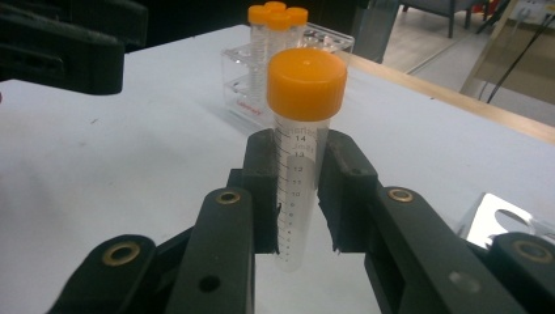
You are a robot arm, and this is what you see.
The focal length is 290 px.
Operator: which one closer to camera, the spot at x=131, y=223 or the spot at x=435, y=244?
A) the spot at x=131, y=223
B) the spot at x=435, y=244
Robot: B
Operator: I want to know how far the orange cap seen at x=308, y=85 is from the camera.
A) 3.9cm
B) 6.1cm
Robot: B
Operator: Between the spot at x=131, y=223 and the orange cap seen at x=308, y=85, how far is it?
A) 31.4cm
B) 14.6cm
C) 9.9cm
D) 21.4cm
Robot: D
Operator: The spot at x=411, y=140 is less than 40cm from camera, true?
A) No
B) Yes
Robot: B
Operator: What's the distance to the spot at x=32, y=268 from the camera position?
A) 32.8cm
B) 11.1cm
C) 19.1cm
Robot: C
